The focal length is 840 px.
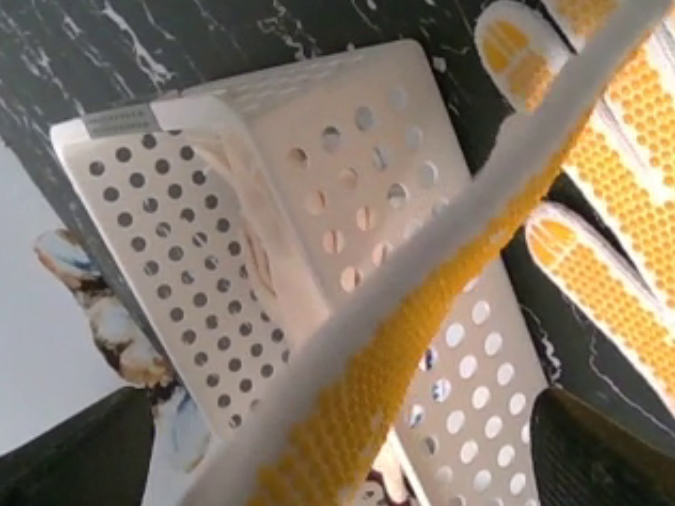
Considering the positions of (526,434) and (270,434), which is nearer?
(270,434)

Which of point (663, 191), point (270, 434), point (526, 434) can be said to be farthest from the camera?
point (526, 434)

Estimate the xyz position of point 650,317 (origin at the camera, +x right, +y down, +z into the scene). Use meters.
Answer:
(0.105, 0.022, 0.279)

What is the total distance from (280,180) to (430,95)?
2.86 inches

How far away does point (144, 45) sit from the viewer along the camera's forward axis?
1.588 ft

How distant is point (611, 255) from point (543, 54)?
7.2 centimetres

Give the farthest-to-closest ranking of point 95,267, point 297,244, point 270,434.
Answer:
point 95,267 → point 297,244 → point 270,434

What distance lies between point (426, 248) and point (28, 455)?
71 millimetres

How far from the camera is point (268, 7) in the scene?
0.369m

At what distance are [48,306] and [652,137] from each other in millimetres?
756

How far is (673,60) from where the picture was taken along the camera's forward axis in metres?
0.222

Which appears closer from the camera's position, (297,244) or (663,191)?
(663,191)

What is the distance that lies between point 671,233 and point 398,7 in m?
0.125

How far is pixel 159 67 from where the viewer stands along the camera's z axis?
1.590 ft

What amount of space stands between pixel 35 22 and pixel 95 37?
0.097 metres

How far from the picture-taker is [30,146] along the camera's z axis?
785 millimetres

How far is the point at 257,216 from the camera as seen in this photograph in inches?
16.20

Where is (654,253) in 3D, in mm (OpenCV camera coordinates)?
(101, 0, 264)

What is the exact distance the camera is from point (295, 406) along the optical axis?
4.93 inches

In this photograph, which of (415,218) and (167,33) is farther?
(167,33)

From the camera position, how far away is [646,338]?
286mm

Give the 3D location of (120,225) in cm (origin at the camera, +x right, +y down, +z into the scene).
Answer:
(-11.3, -1.4, 44.1)

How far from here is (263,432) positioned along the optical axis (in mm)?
123
